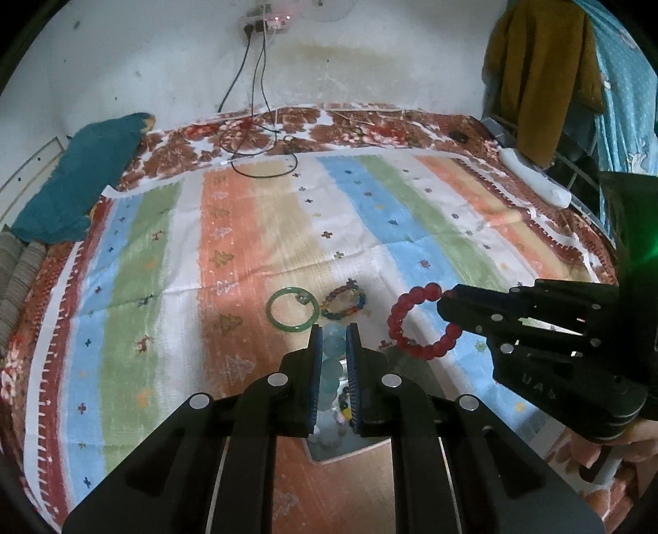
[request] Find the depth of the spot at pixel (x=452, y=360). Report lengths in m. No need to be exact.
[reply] Roughly 0.30 m
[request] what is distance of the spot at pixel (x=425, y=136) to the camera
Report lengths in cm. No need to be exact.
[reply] Roughly 87 cm
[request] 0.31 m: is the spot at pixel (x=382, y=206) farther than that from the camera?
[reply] Yes
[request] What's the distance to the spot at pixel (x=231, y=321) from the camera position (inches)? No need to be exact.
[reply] Roughly 12 in
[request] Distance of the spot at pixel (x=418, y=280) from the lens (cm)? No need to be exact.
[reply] Roughly 40 cm
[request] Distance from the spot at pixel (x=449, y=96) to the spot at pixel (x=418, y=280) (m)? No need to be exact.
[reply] Roughly 1.15 m
